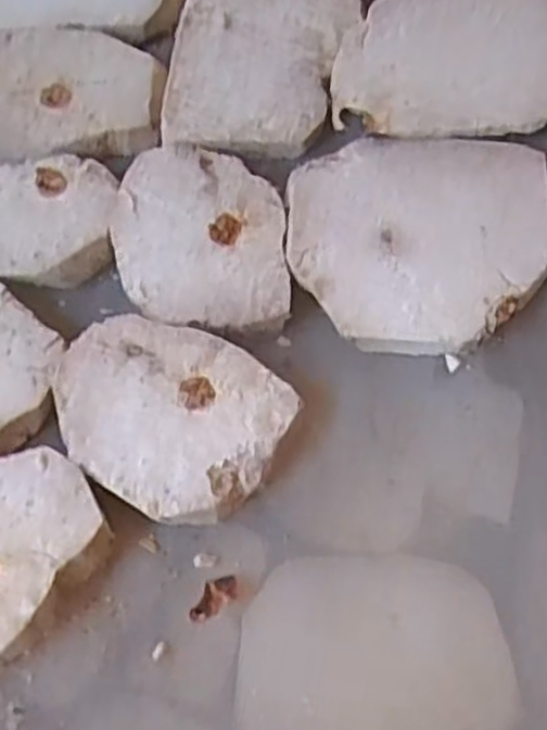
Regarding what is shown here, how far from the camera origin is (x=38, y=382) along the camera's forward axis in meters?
0.29

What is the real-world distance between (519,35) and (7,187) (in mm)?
204

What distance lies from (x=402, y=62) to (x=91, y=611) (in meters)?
0.23

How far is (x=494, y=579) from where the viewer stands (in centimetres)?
29.0

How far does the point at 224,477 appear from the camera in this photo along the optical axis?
26.7 cm

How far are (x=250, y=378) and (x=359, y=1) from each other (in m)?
0.17

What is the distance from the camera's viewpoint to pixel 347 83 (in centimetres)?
31.3

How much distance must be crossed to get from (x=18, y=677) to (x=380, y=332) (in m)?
0.16

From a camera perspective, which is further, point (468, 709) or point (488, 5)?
point (488, 5)

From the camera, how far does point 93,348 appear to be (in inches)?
11.45

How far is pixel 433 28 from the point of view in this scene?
1.044 feet

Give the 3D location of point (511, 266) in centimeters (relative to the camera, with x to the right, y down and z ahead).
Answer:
(8.5, -3.4, 27.9)

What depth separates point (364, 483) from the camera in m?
0.31

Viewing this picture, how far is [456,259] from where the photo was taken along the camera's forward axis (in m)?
0.28

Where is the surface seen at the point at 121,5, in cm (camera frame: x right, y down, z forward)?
(-5.9, -14.4, 34.8)

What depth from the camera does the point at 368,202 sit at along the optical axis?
29.9 cm

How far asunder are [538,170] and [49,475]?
20.2 centimetres

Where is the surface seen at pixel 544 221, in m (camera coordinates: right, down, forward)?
(0.099, -0.051, 0.284)

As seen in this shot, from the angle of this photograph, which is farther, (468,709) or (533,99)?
(533,99)

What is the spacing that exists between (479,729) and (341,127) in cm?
22.2
